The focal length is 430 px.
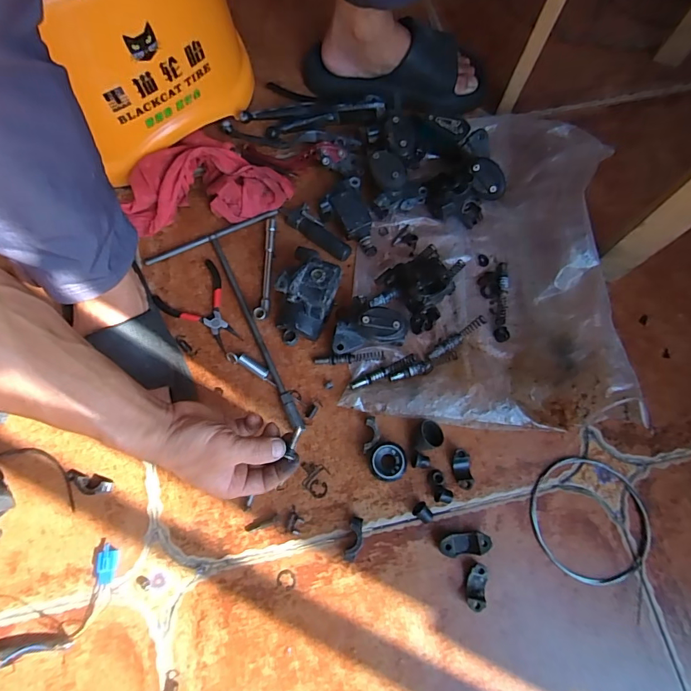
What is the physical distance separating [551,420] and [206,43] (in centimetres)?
59.6

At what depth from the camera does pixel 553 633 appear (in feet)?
1.419

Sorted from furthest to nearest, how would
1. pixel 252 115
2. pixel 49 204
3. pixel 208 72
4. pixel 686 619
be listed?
pixel 252 115
pixel 208 72
pixel 686 619
pixel 49 204

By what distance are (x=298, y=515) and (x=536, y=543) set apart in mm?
256

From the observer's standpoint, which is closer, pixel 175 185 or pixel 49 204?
pixel 49 204

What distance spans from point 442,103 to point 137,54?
38.4 centimetres

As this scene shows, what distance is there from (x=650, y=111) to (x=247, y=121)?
603 mm

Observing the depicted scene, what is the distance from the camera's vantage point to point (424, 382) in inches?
19.24

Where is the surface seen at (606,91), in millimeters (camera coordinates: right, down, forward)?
(382, -373, 624)

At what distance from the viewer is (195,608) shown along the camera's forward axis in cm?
43.4

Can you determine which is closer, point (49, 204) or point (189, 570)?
point (49, 204)

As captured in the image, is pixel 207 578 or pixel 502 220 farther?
pixel 502 220

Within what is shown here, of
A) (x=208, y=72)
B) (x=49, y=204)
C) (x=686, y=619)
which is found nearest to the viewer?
(x=49, y=204)

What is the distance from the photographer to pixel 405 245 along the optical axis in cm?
55.4

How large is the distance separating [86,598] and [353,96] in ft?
2.254

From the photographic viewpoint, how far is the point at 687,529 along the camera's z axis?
0.457 m

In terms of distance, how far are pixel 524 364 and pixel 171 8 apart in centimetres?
55.2

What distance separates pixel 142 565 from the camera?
44.3 cm

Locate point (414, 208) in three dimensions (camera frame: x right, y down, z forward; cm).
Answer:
(9.3, -18.4, 57.3)

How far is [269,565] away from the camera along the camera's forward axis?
1.463 feet

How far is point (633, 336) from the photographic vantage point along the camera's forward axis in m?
0.519

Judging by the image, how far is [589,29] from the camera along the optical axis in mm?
643

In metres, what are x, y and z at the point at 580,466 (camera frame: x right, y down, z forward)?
(0.265, 0.137, 0.480)
